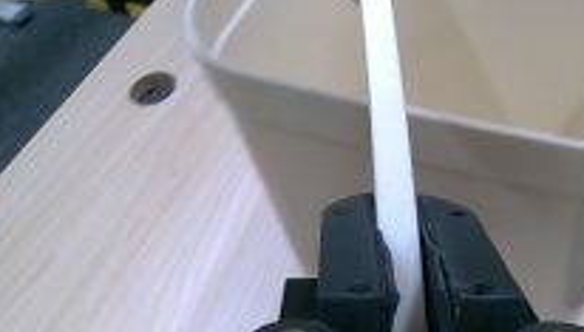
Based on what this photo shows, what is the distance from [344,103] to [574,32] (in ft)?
0.614

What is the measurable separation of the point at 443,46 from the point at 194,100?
0.343 metres

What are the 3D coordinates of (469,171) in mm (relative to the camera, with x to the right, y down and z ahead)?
(51, 2, 173)

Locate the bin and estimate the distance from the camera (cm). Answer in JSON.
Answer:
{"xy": [537, 63], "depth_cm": 32.8}

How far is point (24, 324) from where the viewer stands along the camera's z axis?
0.504m

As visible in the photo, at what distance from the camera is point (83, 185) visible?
59.1 centimetres

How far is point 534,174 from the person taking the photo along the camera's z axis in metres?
0.161

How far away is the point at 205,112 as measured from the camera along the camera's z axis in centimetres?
62.4

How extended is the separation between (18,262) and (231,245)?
18.9 centimetres

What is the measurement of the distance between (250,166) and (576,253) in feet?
1.319

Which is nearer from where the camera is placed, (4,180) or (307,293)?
(307,293)

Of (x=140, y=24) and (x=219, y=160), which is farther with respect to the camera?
(x=140, y=24)

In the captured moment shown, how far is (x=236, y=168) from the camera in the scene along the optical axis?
56.9cm

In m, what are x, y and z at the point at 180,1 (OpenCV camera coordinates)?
(-0.129, -0.191, 0.754)

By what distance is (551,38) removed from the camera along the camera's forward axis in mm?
313

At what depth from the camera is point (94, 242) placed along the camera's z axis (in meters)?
0.545

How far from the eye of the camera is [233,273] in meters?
0.496

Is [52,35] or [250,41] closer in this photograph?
[250,41]
